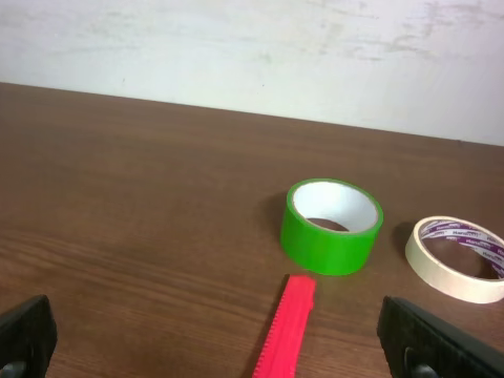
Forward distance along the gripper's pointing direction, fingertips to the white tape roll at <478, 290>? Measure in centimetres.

15.6 cm

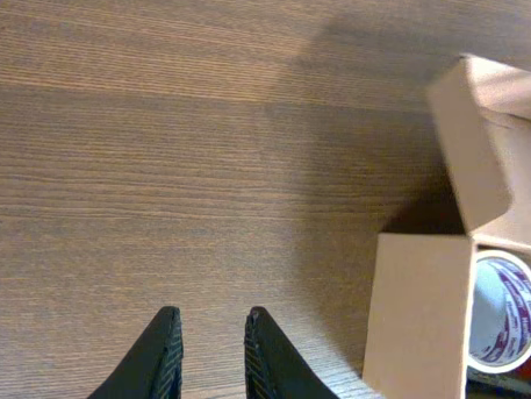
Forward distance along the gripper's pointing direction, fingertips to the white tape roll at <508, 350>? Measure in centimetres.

14.2 cm

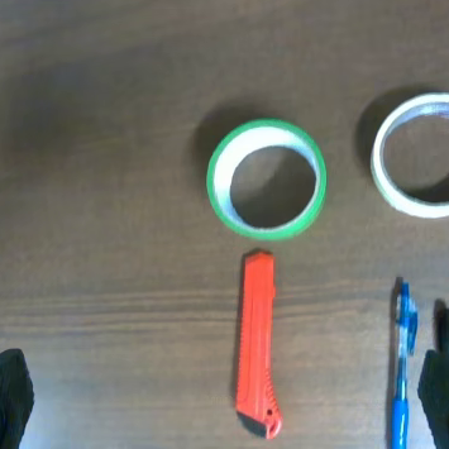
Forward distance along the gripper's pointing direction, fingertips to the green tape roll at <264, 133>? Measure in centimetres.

25.2 cm

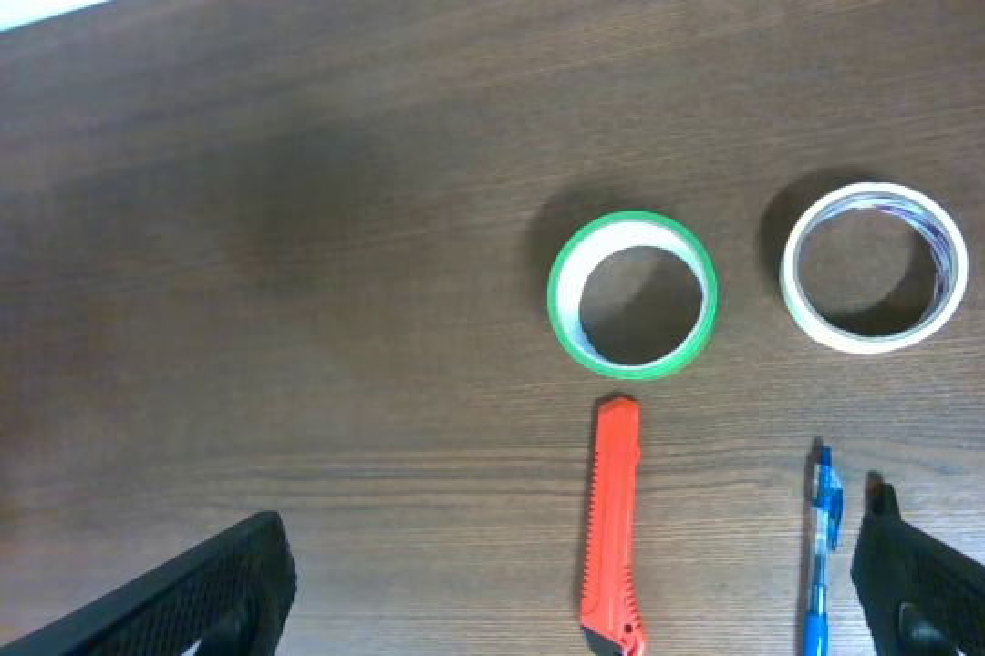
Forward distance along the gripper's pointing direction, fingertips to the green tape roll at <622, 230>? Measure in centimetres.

24.9 cm

